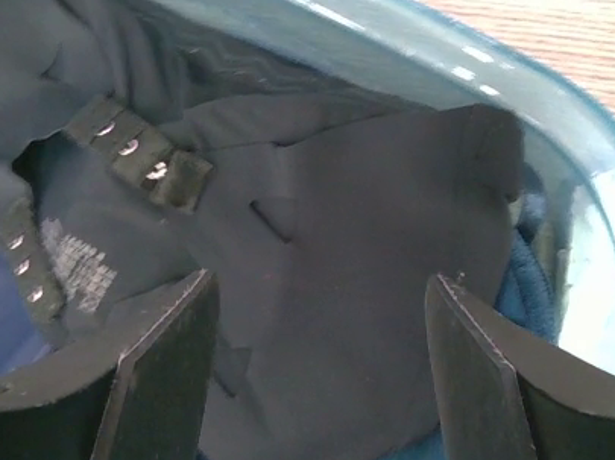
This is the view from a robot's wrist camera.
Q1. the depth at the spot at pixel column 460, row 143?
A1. 6.6 inches

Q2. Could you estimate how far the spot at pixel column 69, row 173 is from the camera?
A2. 8.4 inches

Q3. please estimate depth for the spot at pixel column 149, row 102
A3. 8.4 inches

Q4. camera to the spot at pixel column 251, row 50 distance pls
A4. 8.5 inches

